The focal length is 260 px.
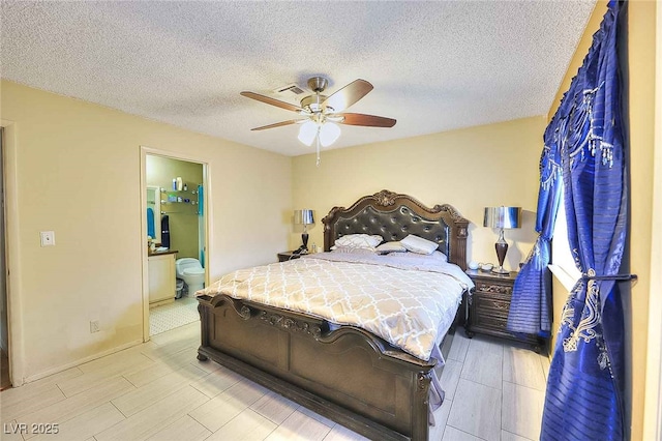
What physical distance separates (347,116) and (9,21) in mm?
2034

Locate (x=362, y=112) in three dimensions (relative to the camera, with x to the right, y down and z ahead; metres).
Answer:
(0.33, -1.13, 2.75)

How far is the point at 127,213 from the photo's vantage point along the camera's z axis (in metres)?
2.81

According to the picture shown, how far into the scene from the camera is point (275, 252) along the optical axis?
462 cm

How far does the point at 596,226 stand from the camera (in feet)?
3.61

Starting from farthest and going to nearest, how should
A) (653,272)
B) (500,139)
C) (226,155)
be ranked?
(226,155), (500,139), (653,272)

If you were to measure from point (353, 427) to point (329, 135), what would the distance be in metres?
2.16

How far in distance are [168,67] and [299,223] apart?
282 cm

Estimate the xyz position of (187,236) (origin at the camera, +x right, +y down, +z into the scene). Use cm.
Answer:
(-273, 31, 503)

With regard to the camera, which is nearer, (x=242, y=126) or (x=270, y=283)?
(x=270, y=283)

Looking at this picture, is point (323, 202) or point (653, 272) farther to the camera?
point (323, 202)

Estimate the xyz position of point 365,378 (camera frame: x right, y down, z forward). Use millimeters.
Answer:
(215, 978, 1633)

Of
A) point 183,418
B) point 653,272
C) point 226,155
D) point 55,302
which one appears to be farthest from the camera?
point 226,155

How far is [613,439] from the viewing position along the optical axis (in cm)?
97

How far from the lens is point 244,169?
4004mm

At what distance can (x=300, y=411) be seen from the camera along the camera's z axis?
1.86m

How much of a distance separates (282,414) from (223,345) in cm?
85

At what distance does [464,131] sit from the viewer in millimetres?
3295

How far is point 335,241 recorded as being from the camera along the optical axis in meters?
4.04

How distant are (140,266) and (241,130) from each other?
1.97m

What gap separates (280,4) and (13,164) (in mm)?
2520

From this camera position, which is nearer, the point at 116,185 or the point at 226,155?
the point at 116,185

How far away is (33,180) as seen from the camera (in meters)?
2.22
